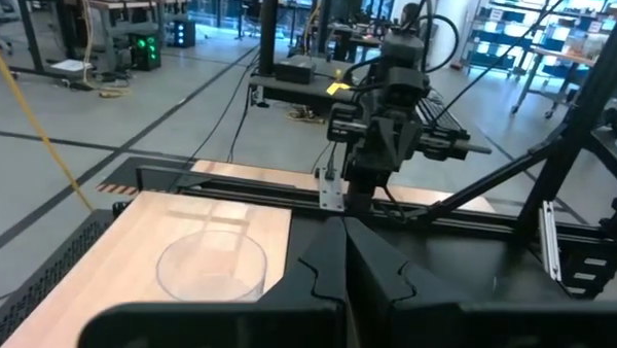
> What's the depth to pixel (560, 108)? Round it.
457 centimetres or so.
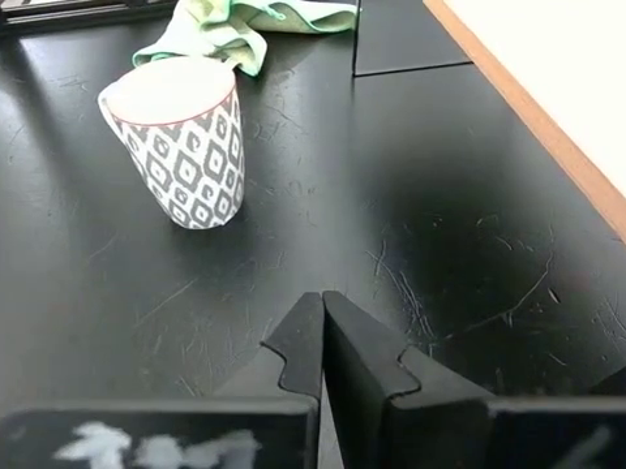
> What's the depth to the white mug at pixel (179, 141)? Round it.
25 centimetres or so.
